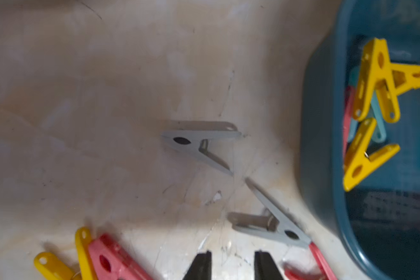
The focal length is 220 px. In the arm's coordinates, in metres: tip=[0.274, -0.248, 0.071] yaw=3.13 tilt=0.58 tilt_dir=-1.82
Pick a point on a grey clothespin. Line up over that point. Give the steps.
Grey clothespin: at (273, 222)
Going straight down, the gripper lands at: (217, 225)
Error right in the picture: about 0.039 m
Error up in the picture: about 0.002 m
Picture right, in the arm's axes = (cos(yaw), sin(yaw)) = (cos(3.13), sin(3.13)) = (-1.000, 0.012)
Picture up, in the arm's axes = (-sin(yaw), cos(yaw)) = (-0.012, -1.000)
Move = error right * picture right + error up * picture up = 0.039 * (-1.000, 0.012) + 0.002 * (-0.012, -1.000) = (-0.039, -0.002) m
New position = tip + move = (0.274, -0.248) + (-0.039, -0.002) = (0.235, -0.250) m
Length of the move = sqrt((-0.039)^2 + (-0.002)^2) = 0.039 m
Lined up before moving (within 0.02 m)? 0.039 >= 0.02, so no
